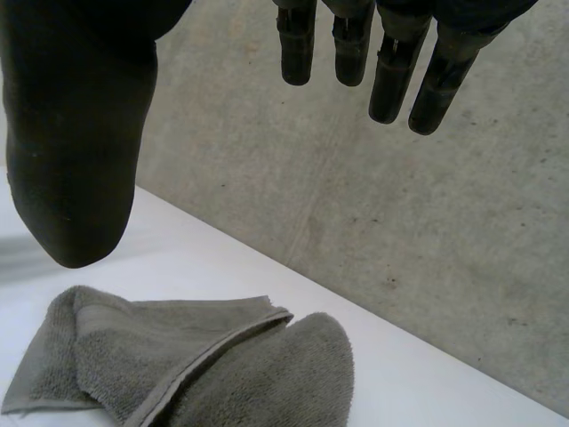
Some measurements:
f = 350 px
> Along the viewing direction, how far away is the towel at pixel <196, 365>? Round it. Tell me briefly.
The towel at pixel <196, 365> sits 28 cm from the camera.
> pixel <44, 296> vs pixel <228, 145>, which is further away
Tell me briefly.
Given pixel <44, 296> and pixel <228, 145>, the farther one from the lens is pixel <228, 145>.
> Is it the case that pixel <263, 411> lies farther from the camera than pixel <460, 337>? Answer yes or no.
no
